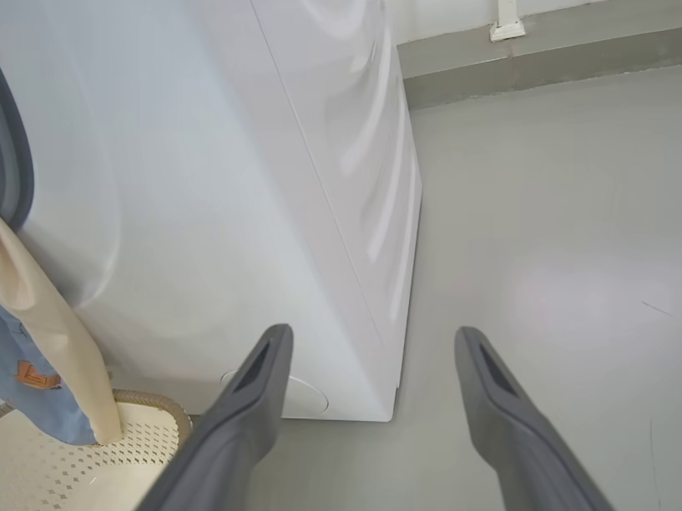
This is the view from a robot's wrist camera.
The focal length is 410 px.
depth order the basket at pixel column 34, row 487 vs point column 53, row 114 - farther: the basket at pixel column 34, row 487
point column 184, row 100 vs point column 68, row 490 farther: point column 68, row 490
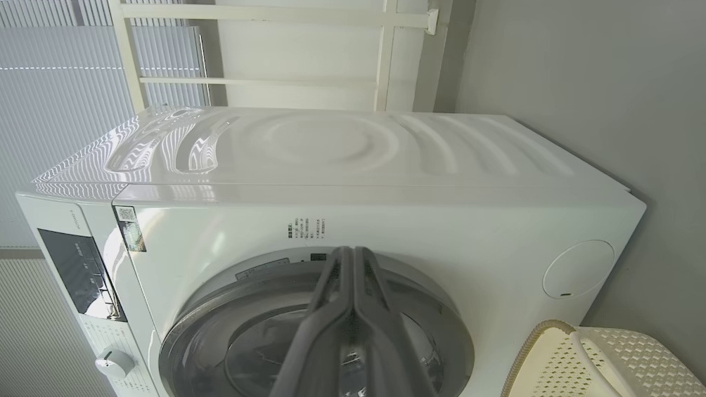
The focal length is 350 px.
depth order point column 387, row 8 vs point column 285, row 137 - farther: point column 387, row 8
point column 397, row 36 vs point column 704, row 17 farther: point column 397, row 36
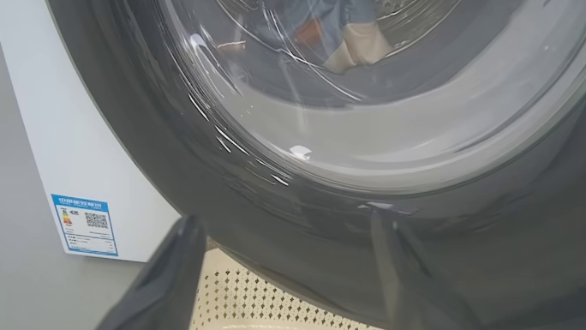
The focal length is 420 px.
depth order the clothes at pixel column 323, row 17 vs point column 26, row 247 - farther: point column 26, row 247
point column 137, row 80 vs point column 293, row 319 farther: point column 293, row 319
